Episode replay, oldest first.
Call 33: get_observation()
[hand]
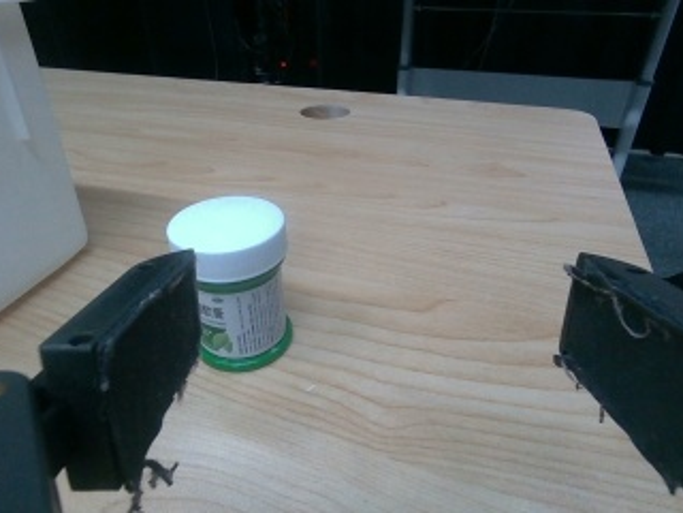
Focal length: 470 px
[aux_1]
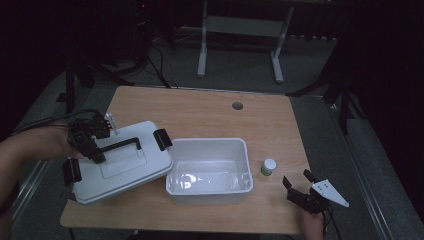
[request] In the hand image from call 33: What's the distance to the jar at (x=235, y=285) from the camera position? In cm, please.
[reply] approx. 15.3 centimeters
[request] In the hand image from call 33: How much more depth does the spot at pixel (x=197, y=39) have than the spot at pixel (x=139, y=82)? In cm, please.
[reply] approx. 114.3 centimeters
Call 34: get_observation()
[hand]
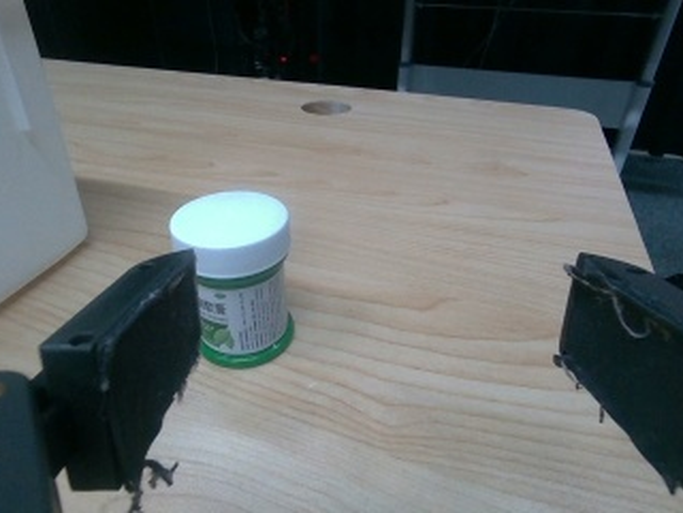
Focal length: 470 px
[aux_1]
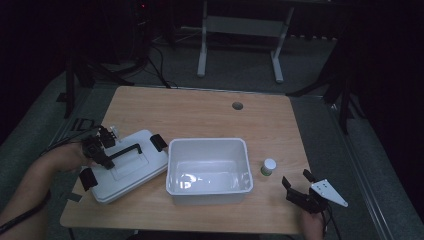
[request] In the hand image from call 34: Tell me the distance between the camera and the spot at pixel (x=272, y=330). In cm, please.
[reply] approx. 17.2 centimeters
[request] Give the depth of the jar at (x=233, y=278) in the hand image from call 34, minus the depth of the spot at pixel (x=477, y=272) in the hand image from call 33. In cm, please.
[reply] -7.7 centimeters
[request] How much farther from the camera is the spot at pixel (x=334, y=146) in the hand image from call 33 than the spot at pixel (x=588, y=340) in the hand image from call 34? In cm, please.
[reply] 29.1 centimeters
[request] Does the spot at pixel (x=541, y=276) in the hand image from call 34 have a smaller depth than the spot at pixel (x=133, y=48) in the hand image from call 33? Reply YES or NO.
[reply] YES
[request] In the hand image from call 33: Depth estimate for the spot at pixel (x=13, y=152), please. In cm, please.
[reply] approx. 18.6 centimeters
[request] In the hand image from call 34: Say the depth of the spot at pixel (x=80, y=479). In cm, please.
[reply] approx. 6.5 centimeters
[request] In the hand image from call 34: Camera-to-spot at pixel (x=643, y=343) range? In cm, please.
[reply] approx. 7.4 centimeters
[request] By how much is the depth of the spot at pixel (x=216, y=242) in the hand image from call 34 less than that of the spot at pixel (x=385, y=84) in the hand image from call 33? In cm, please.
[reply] 171.8 centimeters
